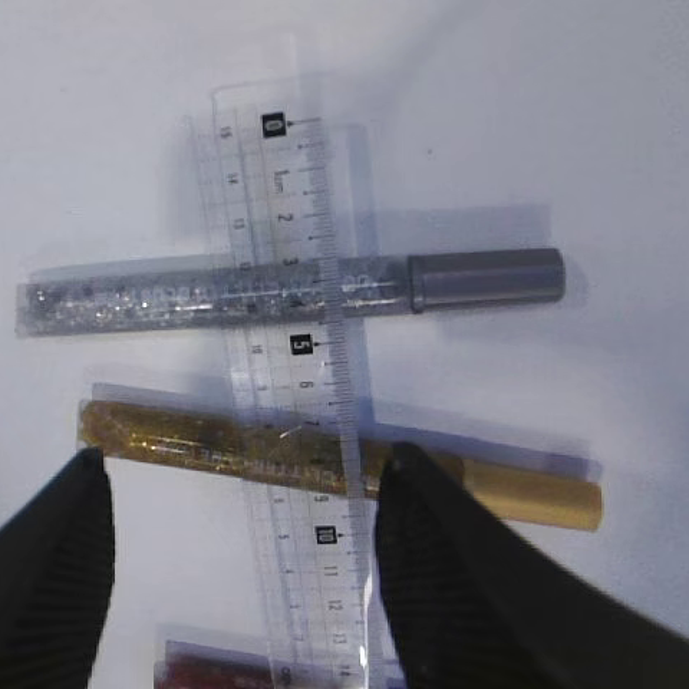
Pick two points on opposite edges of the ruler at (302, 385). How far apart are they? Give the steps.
Real size ≈ 3.1 cm
Edges: (233, 396), (351, 379)
Size in the image = sqrt((351 - 233)^2 + (396 - 379)^2) = 119 px
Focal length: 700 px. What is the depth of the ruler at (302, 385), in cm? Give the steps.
Depth = focal length * real size / size in the image = 700 * 3.1 / 119 = 18.2 cm
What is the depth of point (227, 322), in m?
0.174
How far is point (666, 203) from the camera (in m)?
0.158
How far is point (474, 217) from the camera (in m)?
0.166
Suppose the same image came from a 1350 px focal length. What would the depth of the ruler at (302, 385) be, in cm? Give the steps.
Depth = focal length * real size / size in the image = 1350 * 3.1 / 119 = 35.2 cm
